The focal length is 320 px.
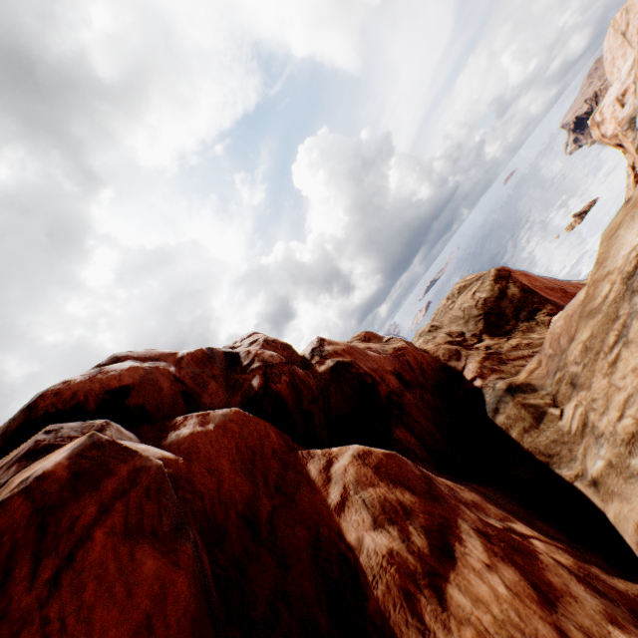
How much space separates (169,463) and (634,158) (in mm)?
48461

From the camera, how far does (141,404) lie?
6.99m

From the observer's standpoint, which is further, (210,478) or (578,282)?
(578,282)

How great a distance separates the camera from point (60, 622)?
7.63 feet

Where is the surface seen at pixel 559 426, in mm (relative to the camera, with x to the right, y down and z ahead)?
(6456, 2874, 8555)

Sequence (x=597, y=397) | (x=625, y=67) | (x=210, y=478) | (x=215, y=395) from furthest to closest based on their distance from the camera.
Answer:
(x=625, y=67)
(x=215, y=395)
(x=597, y=397)
(x=210, y=478)

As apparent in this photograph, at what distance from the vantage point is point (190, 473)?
4.93 metres

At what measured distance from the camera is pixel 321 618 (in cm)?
398

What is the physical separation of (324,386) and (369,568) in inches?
265

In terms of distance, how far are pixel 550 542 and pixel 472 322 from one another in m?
13.8

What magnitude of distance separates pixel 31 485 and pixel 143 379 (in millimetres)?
4744

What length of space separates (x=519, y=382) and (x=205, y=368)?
1022cm

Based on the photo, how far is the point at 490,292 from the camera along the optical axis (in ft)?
57.9

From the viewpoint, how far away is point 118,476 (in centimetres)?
331

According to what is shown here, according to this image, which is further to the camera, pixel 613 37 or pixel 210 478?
pixel 613 37

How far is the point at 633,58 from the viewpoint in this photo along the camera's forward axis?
84.9 ft

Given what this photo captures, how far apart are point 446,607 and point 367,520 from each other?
1.42m

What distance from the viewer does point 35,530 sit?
8.50 ft

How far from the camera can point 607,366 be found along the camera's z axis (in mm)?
7090

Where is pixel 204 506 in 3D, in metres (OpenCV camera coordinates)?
(-1.67, 2.75, 4.67)

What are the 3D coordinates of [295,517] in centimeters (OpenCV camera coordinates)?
(-39, 331, 531)

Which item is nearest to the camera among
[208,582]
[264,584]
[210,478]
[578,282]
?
[208,582]

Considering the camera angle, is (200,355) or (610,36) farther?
(610,36)
